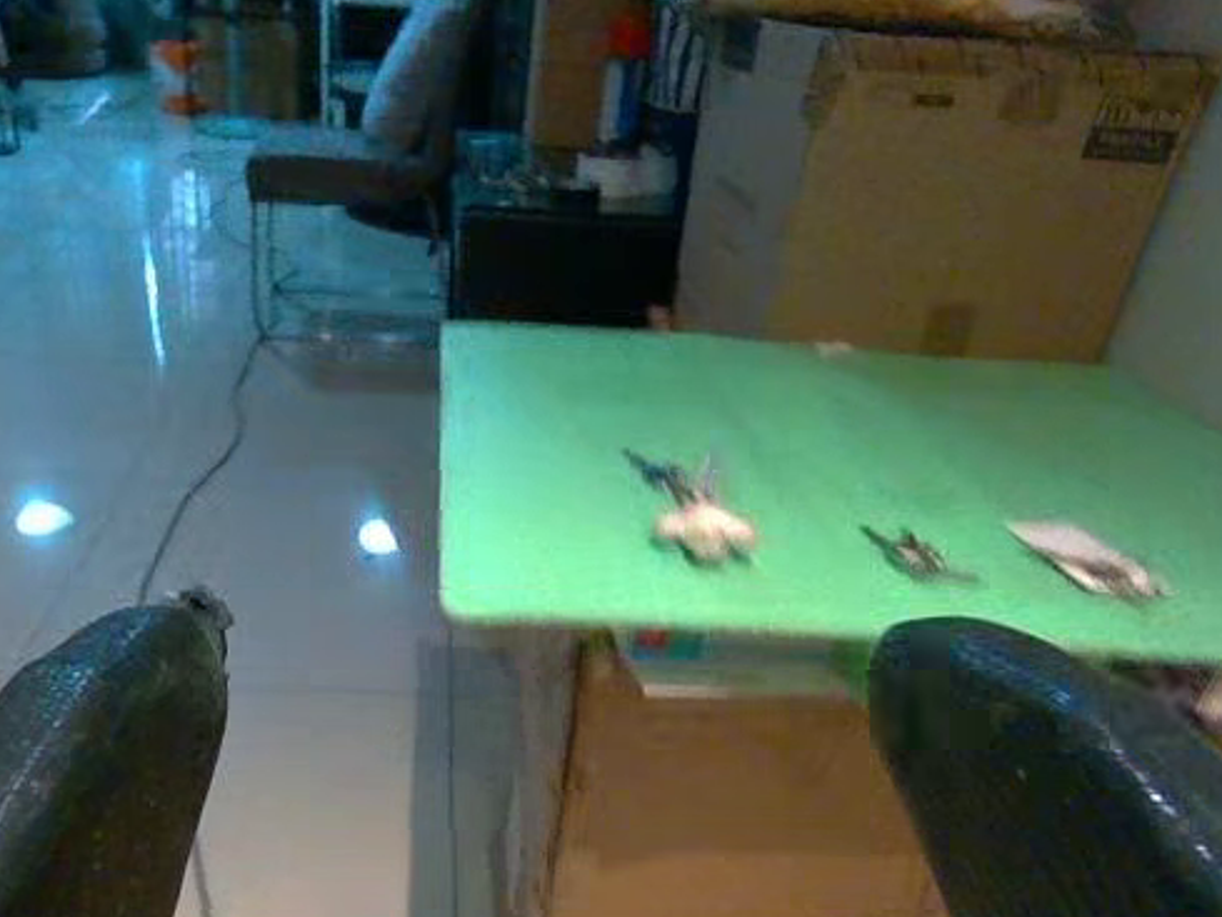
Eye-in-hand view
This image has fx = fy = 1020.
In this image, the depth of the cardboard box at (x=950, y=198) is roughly 0.853 m.
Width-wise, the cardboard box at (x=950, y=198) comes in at 0.260 m.
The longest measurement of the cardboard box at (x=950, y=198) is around 0.436 m.
